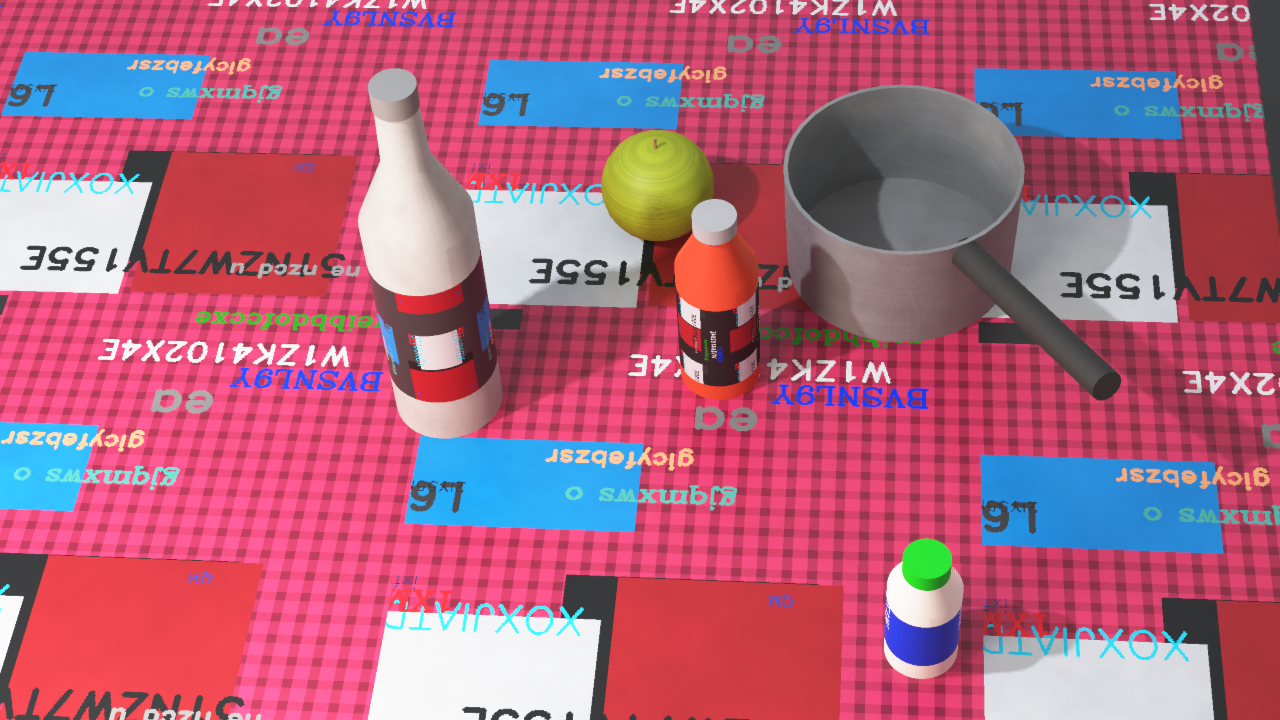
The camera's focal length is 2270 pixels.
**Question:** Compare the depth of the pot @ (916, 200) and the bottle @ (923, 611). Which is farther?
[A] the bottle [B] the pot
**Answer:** B

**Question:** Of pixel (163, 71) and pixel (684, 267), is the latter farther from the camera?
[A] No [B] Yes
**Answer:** A

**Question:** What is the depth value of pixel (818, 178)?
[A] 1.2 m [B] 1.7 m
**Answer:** B

